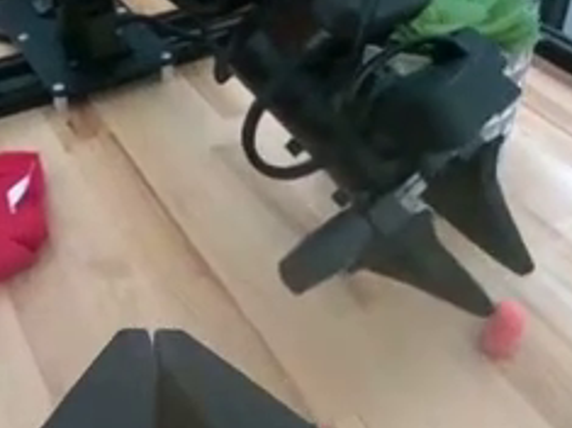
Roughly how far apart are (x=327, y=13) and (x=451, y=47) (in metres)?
0.073

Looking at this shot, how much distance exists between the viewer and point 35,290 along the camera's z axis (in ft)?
1.748

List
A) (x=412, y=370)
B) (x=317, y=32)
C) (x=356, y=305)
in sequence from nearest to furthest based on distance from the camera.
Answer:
(x=317, y=32), (x=412, y=370), (x=356, y=305)

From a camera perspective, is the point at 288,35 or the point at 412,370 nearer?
the point at 288,35

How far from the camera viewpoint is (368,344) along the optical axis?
523 millimetres

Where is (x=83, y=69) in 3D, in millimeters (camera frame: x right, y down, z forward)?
(-185, -134, 712)

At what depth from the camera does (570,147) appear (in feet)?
2.262

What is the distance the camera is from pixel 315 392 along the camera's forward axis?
49.0 centimetres

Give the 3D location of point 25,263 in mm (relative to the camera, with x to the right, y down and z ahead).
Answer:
(-184, 36, 542)

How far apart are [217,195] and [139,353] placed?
53.0 centimetres

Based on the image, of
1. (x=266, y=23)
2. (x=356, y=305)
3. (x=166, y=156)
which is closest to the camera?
(x=266, y=23)

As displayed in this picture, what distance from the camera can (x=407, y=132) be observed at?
0.439 m

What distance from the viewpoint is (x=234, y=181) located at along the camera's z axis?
25.08 inches

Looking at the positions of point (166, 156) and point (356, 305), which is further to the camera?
point (166, 156)

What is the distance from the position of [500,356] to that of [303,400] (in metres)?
0.124

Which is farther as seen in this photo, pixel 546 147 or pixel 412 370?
pixel 546 147

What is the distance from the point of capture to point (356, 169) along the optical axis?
18.08 inches

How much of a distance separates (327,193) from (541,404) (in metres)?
0.213

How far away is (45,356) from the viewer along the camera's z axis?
0.492m

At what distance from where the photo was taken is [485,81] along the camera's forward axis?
0.429 metres

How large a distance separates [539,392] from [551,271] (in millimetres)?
106

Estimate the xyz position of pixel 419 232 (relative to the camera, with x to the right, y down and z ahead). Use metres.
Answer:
(0.068, 0.010, 0.453)

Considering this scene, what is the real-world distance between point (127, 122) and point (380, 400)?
334 millimetres
